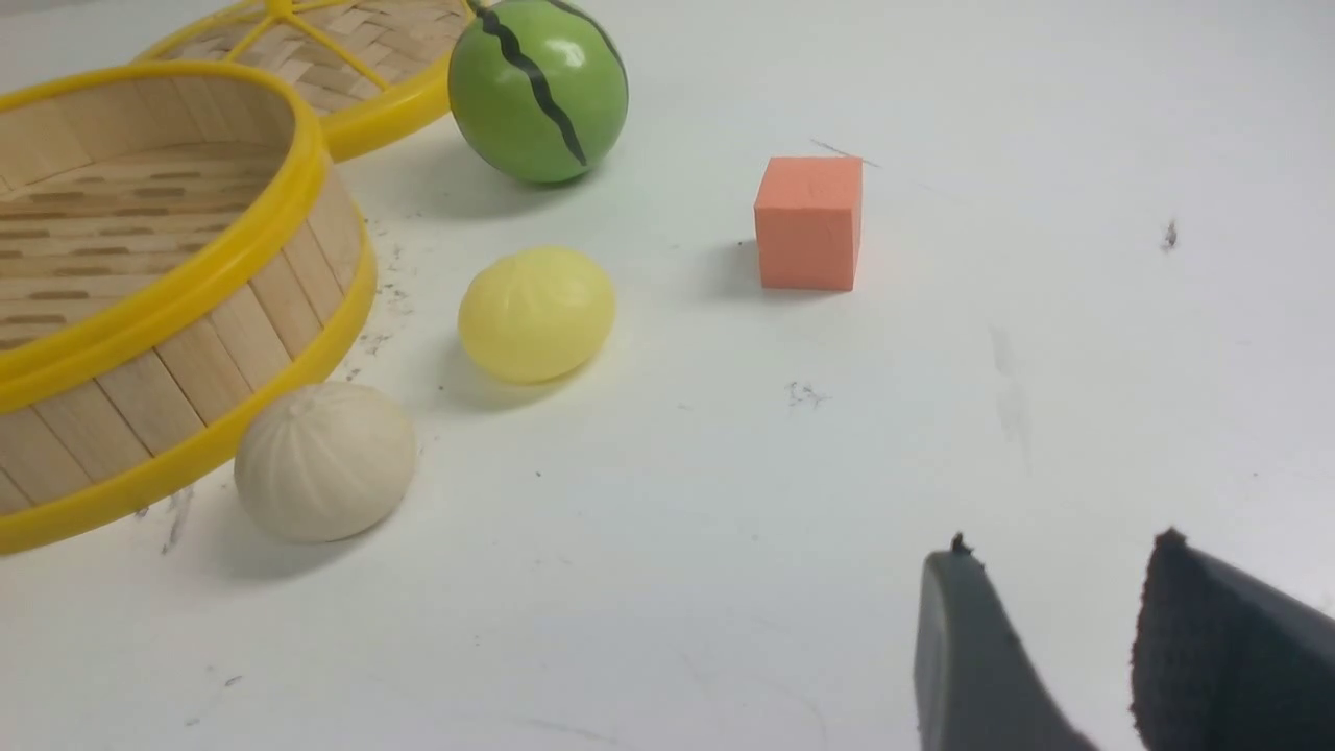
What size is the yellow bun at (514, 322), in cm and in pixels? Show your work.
Actual size ≈ 5.3 cm
Edge pixels: (461, 340), (612, 290)
Size in pixels = √((612 - 461)² + (340 - 290)²) = 159 px
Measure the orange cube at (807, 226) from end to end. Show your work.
Actual size ≈ 4.5 cm
Edge pixels: (806, 287), (809, 157)
Size in pixels = √((809 - 806)² + (287 - 157)²) = 130 px
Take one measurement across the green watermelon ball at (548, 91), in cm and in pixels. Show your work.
Actual size ≈ 7.1 cm
Edge pixels: (450, 91), (627, 91)
Size in pixels = 627 - 450 = 177 px
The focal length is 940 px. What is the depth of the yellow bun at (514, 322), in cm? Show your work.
Distance from the camera = focal length · actual size / size in pixels = 940 · 5.3 / 159 = 31.3 cm
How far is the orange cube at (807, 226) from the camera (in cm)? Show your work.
Distance from the camera = focal length · actual size / size in pixels = 940 · 4.5 / 130 = 32.5 cm
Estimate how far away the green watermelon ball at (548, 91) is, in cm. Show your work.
Distance from the camera = focal length · actual size / size in pixels = 940 · 7.1 / 177 = 37.7 cm
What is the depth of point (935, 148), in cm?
39.4
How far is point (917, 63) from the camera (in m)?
0.451
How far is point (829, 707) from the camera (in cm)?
22.6
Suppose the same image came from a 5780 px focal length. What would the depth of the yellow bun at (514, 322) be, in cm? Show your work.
Distance from the camera = focal length · actual size / size in pixels = 5780 · 5.3 / 159 = 192.7 cm
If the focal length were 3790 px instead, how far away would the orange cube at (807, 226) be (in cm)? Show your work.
Distance from the camera = focal length · actual size / size in pixels = 3790 · 4.5 / 130 = 131.2 cm
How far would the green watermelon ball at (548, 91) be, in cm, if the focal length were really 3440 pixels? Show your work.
Distance from the camera = focal length · actual size / size in pixels = 3440 · 7.1 / 177 = 138.0 cm
